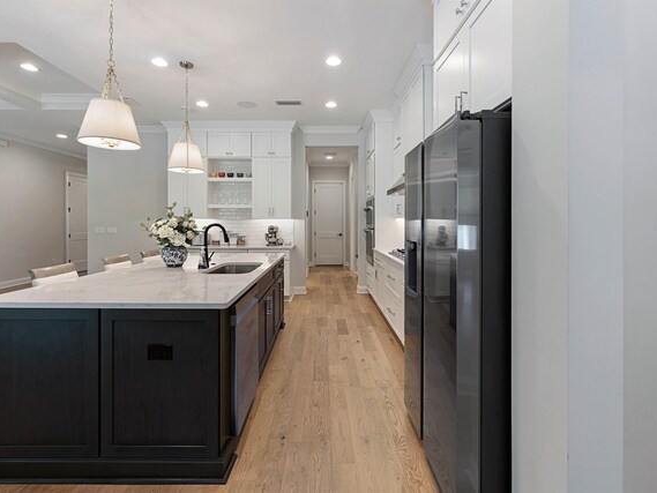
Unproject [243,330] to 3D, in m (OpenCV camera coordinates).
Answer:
(-0.47, 0.46, 1.97)

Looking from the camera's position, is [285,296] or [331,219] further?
[331,219]

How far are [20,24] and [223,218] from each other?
3595 mm

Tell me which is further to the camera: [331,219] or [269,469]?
[331,219]

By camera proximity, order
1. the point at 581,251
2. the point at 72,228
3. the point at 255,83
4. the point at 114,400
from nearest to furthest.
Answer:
the point at 581,251 < the point at 114,400 < the point at 255,83 < the point at 72,228

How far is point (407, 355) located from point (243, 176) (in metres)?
4.75

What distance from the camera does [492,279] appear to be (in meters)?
1.33

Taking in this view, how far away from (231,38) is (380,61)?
59.2 inches

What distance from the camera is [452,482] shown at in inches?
56.4

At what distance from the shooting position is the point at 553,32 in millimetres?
1059

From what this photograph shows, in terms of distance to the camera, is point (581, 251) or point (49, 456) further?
point (49, 456)

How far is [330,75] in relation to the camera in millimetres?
4078

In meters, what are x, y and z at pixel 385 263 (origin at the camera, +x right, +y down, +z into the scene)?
(0.69, 0.21, 4.37)

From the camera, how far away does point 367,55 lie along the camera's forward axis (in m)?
3.61

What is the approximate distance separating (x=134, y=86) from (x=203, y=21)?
1.93 meters

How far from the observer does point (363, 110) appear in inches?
211

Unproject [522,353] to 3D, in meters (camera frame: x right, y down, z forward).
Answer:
(0.67, 0.37, 1.24)

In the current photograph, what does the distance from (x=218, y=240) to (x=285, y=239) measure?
1.14 meters

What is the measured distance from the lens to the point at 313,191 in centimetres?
1021

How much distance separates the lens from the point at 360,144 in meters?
6.52

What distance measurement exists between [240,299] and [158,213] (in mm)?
5045

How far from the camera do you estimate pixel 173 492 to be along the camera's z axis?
5.30 feet

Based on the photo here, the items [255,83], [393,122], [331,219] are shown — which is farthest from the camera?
[331,219]
